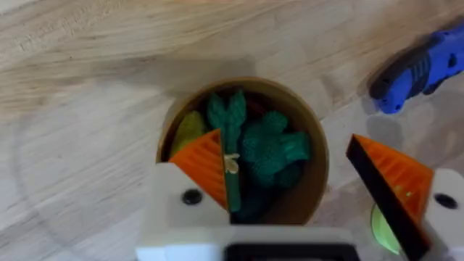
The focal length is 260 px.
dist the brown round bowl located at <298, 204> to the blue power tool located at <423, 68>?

22.1 cm

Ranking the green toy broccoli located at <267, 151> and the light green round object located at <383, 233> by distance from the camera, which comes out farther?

the light green round object

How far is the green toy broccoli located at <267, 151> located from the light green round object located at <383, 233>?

21.7 cm

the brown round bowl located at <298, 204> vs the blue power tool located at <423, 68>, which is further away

the blue power tool

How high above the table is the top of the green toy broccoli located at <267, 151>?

7.4 cm

